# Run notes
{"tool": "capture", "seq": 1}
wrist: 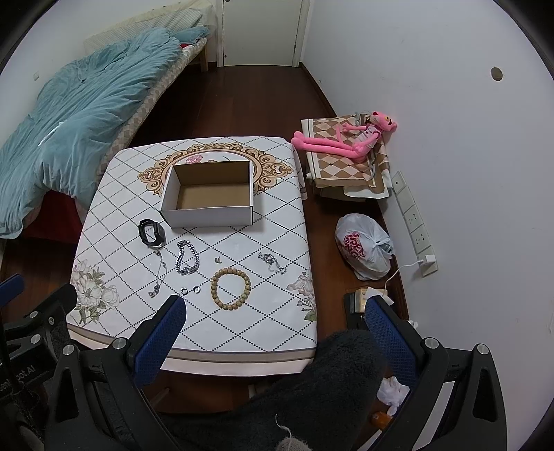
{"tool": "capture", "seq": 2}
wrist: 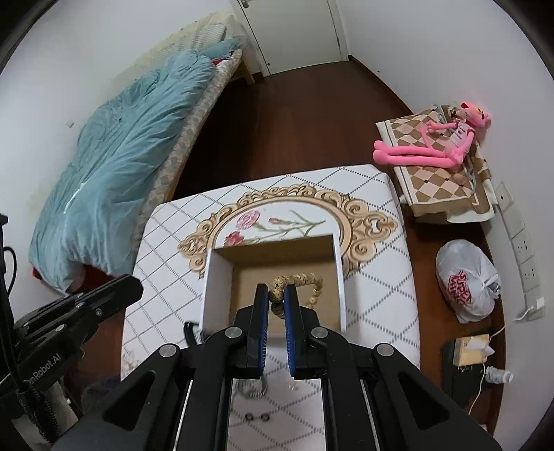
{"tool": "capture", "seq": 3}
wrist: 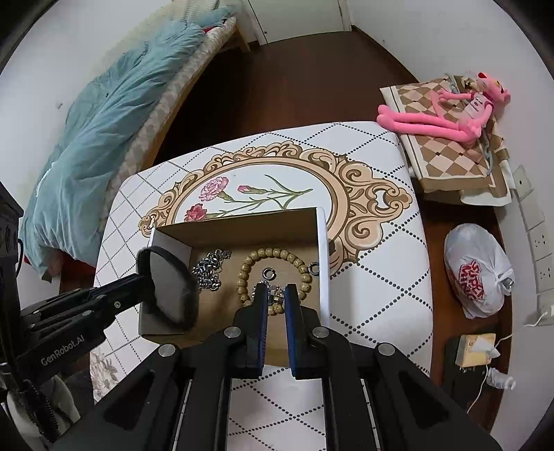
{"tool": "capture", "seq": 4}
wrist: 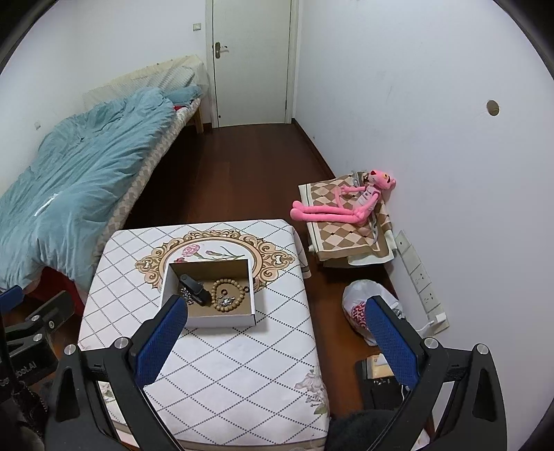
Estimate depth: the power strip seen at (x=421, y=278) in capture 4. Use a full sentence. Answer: From the lens, the power strip seen at (x=421, y=278) in capture 4 is about 66.2 cm away.
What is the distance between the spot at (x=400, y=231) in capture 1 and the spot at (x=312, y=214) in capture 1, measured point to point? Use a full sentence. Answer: From the spot at (x=400, y=231) in capture 1 to the spot at (x=312, y=214) in capture 1 it is 41.1 cm.
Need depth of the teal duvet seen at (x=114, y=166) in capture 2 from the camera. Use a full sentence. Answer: From the look of it, the teal duvet seen at (x=114, y=166) in capture 2 is 45.6 cm from the camera.
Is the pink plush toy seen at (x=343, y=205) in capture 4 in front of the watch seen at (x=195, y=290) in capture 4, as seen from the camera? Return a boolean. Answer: False
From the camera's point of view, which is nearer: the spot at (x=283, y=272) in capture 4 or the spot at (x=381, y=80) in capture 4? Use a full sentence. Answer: Between the spot at (x=283, y=272) in capture 4 and the spot at (x=381, y=80) in capture 4, the lens is nearest to the spot at (x=283, y=272) in capture 4.
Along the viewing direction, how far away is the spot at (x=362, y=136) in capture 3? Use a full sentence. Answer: From where the picture was taken, the spot at (x=362, y=136) in capture 3 is about 25.4 cm away.
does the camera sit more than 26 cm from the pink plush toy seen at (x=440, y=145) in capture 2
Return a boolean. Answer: True
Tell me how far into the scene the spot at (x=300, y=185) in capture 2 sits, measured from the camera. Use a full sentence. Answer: Measured from the camera, the spot at (x=300, y=185) in capture 2 is 39.6 cm away.
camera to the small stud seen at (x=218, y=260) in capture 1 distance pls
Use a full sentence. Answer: From the look of it, the small stud seen at (x=218, y=260) in capture 1 is 40.1 cm from the camera.
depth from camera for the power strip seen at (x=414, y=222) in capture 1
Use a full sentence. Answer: The power strip seen at (x=414, y=222) in capture 1 is at a depth of 70.7 cm.
